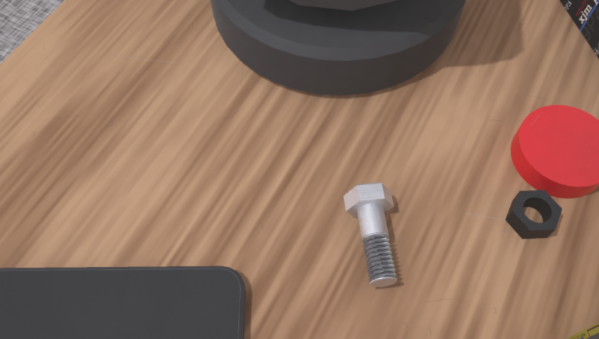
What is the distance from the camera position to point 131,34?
0.307 m

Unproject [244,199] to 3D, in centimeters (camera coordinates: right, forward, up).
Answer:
(-2.6, 25.8, -1.4)

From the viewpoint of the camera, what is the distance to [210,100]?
285 millimetres

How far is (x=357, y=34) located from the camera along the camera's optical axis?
26.1 cm

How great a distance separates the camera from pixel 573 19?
30.9 cm

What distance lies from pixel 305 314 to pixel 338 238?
0.037 meters

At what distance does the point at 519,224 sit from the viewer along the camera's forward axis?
24.4 centimetres

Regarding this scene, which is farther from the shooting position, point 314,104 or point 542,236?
point 314,104

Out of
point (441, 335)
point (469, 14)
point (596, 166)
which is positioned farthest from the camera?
point (469, 14)

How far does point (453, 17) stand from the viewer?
270 mm

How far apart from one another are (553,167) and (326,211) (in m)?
0.105

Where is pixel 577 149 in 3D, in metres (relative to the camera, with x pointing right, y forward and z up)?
(0.129, 0.256, 0.009)

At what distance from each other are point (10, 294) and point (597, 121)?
27.4cm

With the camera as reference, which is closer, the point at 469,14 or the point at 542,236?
the point at 542,236

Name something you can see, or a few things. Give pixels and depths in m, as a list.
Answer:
- bolt (374, 229): 0.234 m

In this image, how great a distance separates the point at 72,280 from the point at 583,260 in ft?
0.723

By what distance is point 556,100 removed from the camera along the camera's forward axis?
0.933 feet

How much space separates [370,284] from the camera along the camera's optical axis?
23.0 centimetres
